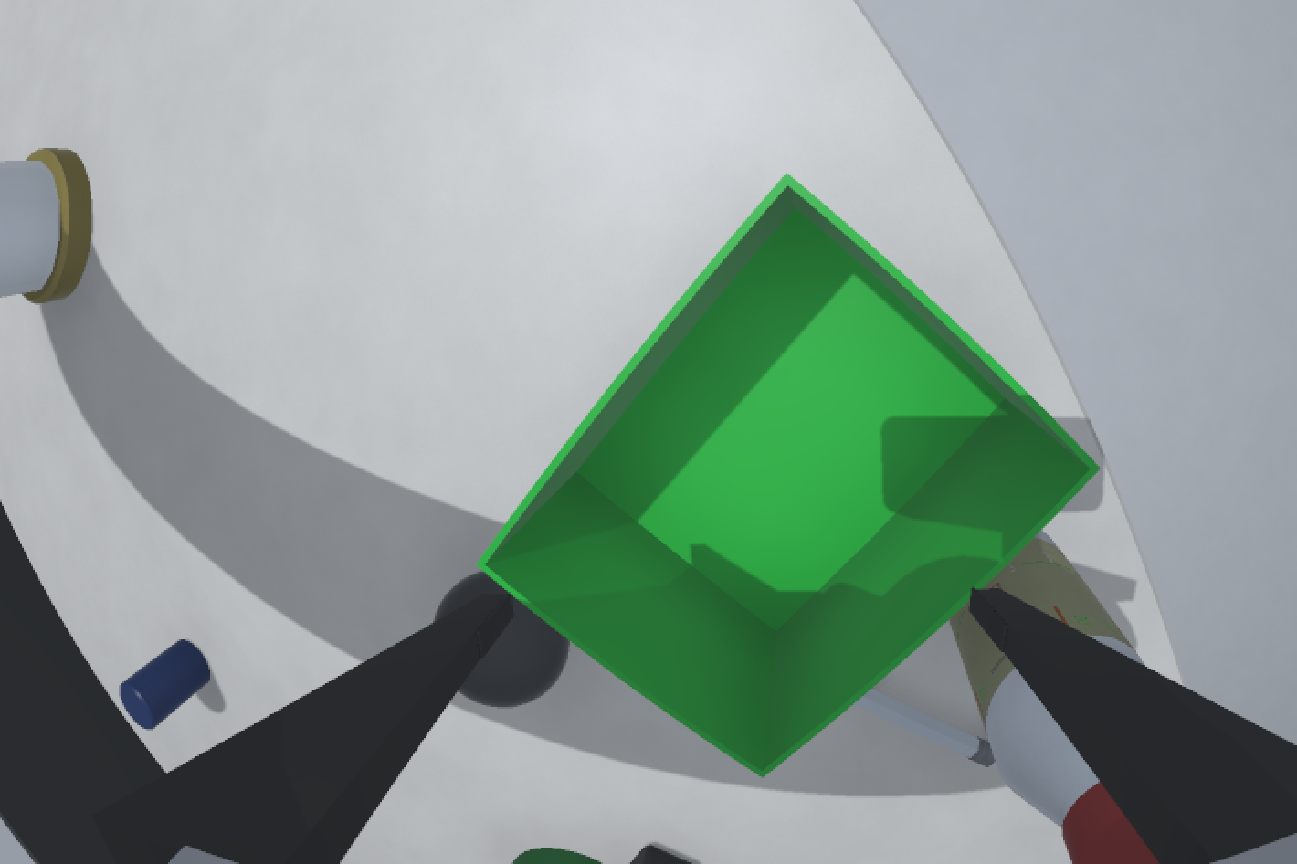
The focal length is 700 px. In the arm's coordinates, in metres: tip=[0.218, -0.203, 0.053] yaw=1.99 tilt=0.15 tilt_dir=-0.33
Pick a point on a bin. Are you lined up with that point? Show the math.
Bin: pixel (784, 488)
Going straight down, the gripper lands at: (770, 455)
Offset right in the picture ~ 0.004 m
Offset up in the picture ~ -0.013 m
Picture right, in the arm's axes = (cos(yaw), sin(yaw)) = (cos(1.99), sin(1.99)) = (-0.407, 0.913)
Picture up, in the arm's axes = (-sin(yaw), cos(yaw)) = (-0.913, -0.407)
Move = offset right * picture right + offset up * picture up = 0.004 * (-0.407, 0.913) + (-0.013) * (-0.913, -0.407) = (0.010, 0.009) m
Goal = tip + move = (0.218, -0.203) + (0.010, 0.009) = (0.228, -0.194) m
Distance to move = sqrt(0.010**2 + 0.009**2) = 0.013 m
Lined up (within 0.02 m)? 0.013 < 0.02, so yes
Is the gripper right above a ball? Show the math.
Ball: pixel (514, 654)
Going straight down, the gripper lands at: (770, 455)
Offset right in the picture ~ -0.088 m
Offset up in the picture ~ -0.063 m
Picture right, in the arm's axes = (cos(yaw), sin(yaw)) = (cos(1.99), sin(1.99)) = (-0.407, 0.913)
Picture up, in the arm's axes = (-sin(yaw), cos(yaw)) = (-0.913, -0.407)
Move = offset right * picture right + offset up * picture up = -0.088 * (-0.407, 0.913) + (-0.063) * (-0.913, -0.407) = (0.093, -0.055) m
Goal = tip + move = (0.218, -0.203) + (0.093, -0.055) = (0.311, -0.258) m
Distance to move = sqrt(0.093**2 + (-0.055)**2) = 0.108 m
Lined up (within 0.02 m)? 0.108 >= 0.02, so no
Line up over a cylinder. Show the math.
Cylinder: pixel (165, 684)
Going straight down, the gripper lands at: (770, 455)
Offset right in the picture ~ -0.336 m
Offset up in the picture ~ -0.133 m
Picture right, in the arm's axes = (cos(yaw), sin(yaw)) = (cos(1.99), sin(1.99)) = (-0.407, 0.913)
Picture up, in the arm's axes = (-sin(yaw), cos(yaw)) = (-0.913, -0.407)
Move = offset right * picture right + offset up * picture up = -0.336 * (-0.407, 0.913) + (-0.133) * (-0.913, -0.407) = (0.258, -0.253) m
Goal = tip + move = (0.218, -0.203) + (0.258, -0.253) = (0.476, -0.456) m
Distance to move = sqrt(0.258**2 + (-0.253)**2) = 0.361 m
Already lined up (within 0.02 m)? 0.361 >= 0.02, so no
